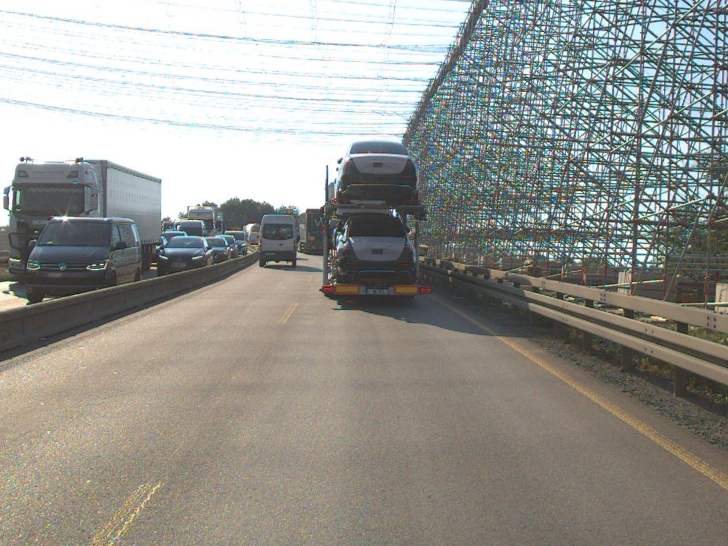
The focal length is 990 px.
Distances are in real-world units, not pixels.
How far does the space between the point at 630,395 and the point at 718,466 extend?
3096 millimetres

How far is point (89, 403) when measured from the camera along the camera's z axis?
9.26 metres

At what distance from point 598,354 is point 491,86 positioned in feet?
128

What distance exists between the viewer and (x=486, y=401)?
31.3 feet

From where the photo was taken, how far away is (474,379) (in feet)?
36.5

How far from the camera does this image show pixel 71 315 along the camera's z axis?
16.6 m

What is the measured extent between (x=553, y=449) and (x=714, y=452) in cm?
117

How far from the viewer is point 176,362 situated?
12.3 meters

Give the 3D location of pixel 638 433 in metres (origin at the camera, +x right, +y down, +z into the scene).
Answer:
(2.19, 1.22, 7.88)

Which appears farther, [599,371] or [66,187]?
[66,187]

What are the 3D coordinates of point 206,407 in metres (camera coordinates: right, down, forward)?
(-1.41, 1.15, 8.96)

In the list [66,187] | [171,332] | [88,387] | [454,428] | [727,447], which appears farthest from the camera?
[66,187]

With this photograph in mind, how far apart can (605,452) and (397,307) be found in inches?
613

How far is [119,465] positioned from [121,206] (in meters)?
31.7

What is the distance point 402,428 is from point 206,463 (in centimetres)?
193

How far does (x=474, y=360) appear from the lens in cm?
1267

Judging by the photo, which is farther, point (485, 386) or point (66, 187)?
point (66, 187)

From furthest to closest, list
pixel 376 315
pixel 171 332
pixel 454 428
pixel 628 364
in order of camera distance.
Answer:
1. pixel 376 315
2. pixel 171 332
3. pixel 628 364
4. pixel 454 428

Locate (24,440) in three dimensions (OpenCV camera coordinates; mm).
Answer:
(-2530, 1189, 7531)

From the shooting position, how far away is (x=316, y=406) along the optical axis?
9.12m

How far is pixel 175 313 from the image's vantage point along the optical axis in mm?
20130

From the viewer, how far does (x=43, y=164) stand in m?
32.1

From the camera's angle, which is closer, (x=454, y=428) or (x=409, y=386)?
(x=454, y=428)
